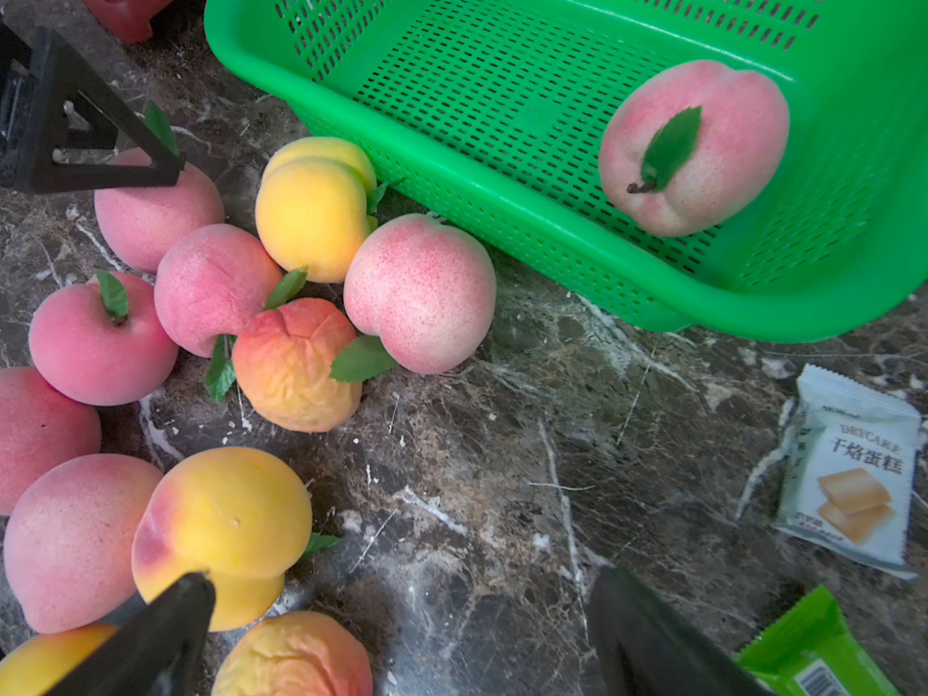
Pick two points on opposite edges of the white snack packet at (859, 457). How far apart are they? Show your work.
Real span ≈ 8.3 cm
Edges: (844, 555), (871, 389)
Span in pixels = √((871 − 844)² + (555 − 389)²) = 168 px
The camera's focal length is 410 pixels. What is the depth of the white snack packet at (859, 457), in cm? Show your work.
Distance from the camera = focal length × real span / span in pixels = 410 × 8.3 / 168 = 20.3 cm
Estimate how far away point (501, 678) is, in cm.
21.0
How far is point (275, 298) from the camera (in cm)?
22.8
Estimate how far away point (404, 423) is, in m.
0.255
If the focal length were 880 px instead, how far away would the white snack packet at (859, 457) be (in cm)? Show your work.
Distance from the camera = focal length × real span / span in pixels = 880 × 8.3 / 168 = 43.5 cm
